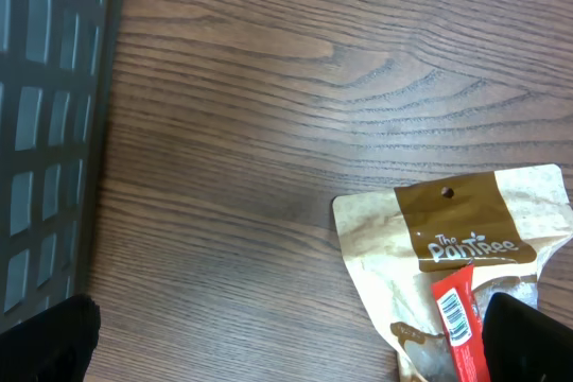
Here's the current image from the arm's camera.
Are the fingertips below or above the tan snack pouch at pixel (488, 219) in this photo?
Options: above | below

below

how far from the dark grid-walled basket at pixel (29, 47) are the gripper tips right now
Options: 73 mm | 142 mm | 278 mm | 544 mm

142 mm

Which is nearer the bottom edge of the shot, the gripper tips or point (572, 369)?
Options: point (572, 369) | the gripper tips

point (572, 369)

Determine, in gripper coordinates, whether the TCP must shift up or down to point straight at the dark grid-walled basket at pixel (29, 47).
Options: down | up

up

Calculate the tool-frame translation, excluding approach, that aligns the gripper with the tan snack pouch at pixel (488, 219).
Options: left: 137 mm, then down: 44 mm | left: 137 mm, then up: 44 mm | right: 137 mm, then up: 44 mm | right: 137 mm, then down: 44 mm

right: 137 mm, then down: 44 mm

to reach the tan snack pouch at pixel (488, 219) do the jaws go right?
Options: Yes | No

Yes

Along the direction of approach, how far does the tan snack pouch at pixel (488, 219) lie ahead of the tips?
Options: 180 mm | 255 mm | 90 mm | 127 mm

127 mm

